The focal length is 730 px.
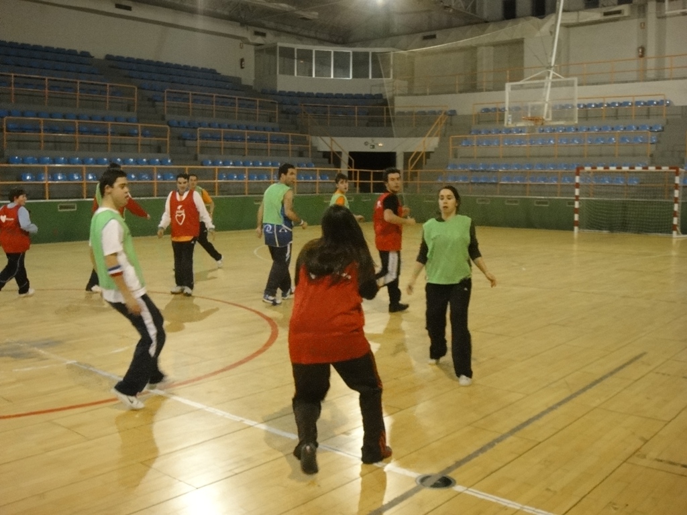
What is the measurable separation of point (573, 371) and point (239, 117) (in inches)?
963

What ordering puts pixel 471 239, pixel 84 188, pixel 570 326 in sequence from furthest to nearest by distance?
pixel 84 188, pixel 570 326, pixel 471 239

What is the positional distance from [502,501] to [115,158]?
65.1 ft

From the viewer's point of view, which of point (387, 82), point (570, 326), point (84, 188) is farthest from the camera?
point (387, 82)

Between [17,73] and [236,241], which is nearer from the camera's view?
[236,241]

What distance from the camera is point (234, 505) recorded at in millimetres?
3867

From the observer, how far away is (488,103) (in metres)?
29.7

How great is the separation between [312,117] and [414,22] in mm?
7536

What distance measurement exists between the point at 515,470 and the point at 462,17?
30.7 m

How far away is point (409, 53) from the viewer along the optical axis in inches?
1205

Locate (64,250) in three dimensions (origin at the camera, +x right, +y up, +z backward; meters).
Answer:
(-6.27, 0.16, -16.38)

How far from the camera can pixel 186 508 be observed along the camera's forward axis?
3.83m

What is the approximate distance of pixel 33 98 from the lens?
23.1 metres

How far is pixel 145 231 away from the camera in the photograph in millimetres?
19609

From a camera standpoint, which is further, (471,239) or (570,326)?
(570,326)

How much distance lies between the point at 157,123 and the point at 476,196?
11422mm

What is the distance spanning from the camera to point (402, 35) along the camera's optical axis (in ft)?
113

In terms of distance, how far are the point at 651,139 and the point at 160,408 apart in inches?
874

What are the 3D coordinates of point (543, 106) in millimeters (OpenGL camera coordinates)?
(6309, 4745, -22953)

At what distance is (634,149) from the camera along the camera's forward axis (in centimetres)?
2402

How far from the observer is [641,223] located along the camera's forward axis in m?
21.6

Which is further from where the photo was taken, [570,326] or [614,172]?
[614,172]

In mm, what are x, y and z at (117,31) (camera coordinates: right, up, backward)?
(-8994, 8994, -28938)
